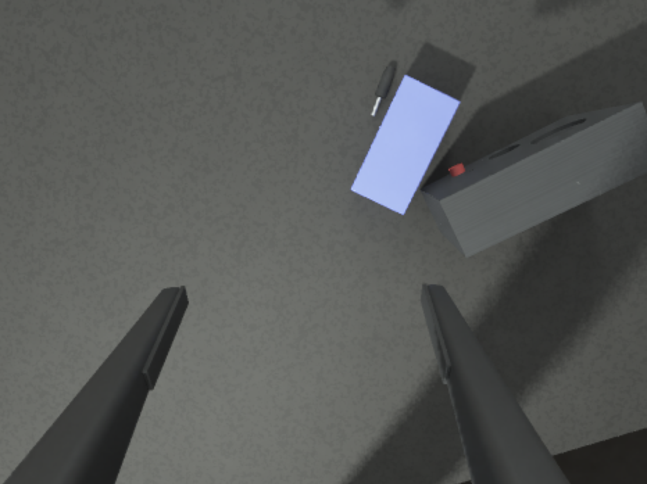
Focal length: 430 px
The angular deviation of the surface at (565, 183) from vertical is 90 degrees.
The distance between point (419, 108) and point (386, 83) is 0.054m.
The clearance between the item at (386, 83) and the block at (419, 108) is 0.006m.
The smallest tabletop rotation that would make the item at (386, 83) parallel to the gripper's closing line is 69 degrees.
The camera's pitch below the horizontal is 78 degrees.
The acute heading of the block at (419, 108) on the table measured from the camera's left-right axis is 65 degrees.
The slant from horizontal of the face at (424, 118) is 0 degrees.
